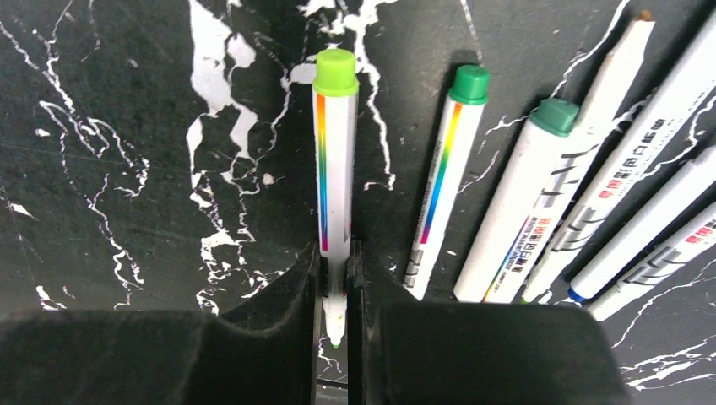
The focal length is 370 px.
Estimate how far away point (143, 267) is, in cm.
16.0
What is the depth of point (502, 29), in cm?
9.5
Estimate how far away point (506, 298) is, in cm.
15.9
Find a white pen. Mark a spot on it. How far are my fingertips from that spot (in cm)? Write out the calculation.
Where the fingertips would meet: pixel (338, 248), depth ≈ 14.9 cm
White pen: pixel (692, 240), depth ≈ 13.5 cm
Forward = object depth - fingertip depth = 13.5 - 14.9 = -1.4 cm
Right of the fingertips ≈ 13.3 cm
Down from the fingertips ≈ -0.5 cm
Distance = sqrt(forward^2 + right^2 + down^2) = sqrt((-1.4)^2 + 13.3^2 + (-0.5)^2) = 13.4 cm
